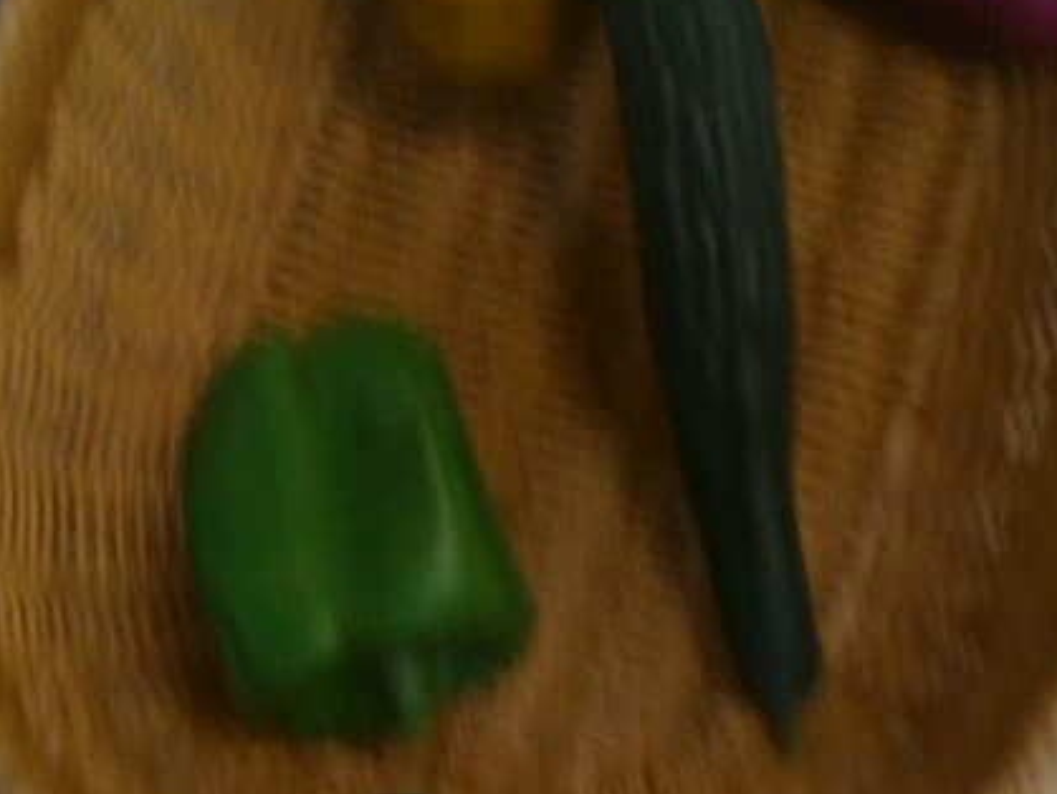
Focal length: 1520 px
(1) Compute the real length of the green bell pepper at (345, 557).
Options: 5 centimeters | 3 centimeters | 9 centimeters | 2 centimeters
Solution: 9 centimeters
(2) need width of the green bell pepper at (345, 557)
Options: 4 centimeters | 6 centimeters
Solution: 6 centimeters
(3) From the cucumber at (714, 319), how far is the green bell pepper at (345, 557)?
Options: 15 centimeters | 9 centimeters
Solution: 9 centimeters
